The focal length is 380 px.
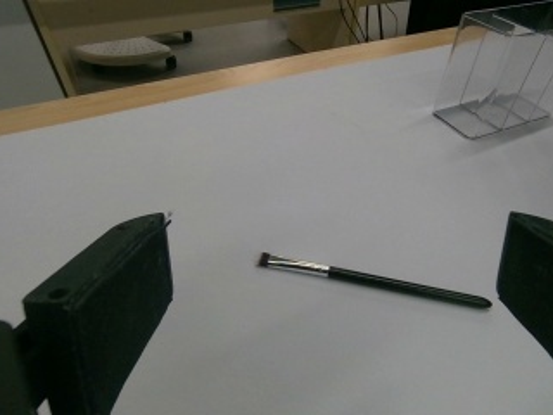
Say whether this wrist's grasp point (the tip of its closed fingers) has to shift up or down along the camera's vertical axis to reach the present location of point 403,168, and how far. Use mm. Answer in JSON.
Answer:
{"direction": "up", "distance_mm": 42}

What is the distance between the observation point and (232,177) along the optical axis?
1.040 feet

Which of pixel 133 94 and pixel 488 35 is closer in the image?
pixel 488 35

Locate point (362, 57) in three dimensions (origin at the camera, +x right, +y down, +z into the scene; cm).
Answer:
(12.6, -21.9, 54.4)

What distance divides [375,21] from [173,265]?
177.5cm

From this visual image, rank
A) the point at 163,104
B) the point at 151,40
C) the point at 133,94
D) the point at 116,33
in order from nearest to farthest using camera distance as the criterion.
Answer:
1. the point at 163,104
2. the point at 133,94
3. the point at 116,33
4. the point at 151,40

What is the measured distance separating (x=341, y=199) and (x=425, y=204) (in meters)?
0.07

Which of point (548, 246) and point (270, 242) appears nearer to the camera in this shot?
point (548, 246)

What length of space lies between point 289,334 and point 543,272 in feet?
0.52

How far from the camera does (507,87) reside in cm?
32.4

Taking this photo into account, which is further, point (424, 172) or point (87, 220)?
point (424, 172)

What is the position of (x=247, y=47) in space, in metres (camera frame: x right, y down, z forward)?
(-0.149, -0.847, 1.994)

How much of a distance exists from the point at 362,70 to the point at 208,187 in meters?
0.28

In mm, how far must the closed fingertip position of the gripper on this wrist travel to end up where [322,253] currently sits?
148

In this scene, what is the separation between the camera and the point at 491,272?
0.24 metres

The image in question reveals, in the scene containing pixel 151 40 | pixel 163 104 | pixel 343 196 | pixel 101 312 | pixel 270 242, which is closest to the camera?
pixel 101 312

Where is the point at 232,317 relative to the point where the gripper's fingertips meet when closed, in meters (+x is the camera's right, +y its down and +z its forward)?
(-0.041, 0.057, 0.110)

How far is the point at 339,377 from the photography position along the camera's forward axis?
197mm

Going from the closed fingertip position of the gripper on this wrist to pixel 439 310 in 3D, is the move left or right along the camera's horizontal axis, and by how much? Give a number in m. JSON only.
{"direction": "right", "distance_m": 0.085}

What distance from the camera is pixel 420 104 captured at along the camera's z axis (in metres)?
0.41

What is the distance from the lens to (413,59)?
19.47 inches

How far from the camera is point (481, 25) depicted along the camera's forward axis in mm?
308

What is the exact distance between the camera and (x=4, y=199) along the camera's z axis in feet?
0.97

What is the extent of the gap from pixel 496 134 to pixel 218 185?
282 mm

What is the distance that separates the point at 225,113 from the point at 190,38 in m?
1.90

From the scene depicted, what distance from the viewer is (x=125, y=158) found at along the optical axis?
0.33m

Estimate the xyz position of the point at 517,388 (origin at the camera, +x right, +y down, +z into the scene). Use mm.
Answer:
(128, 96, 190)
